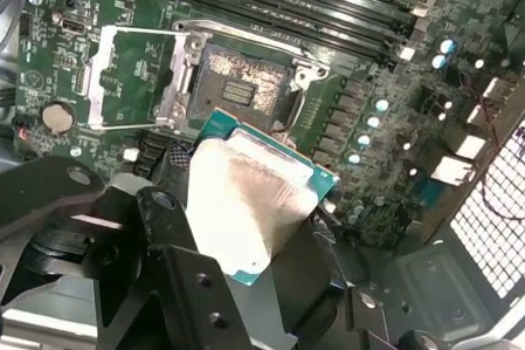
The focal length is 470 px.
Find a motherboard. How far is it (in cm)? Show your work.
Position in the image: (347, 54)
Edges: (16, 100), (468, 100)
Size in the image = 468 - 16 = 452 px
Physical size ≈ 30.0 cm
Depth = focal length · physical size / size in the image = 470 · 30.0 / 452 = 31.2 cm
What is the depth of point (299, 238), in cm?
14.3
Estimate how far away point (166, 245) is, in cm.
9.4
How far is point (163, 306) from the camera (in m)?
0.084
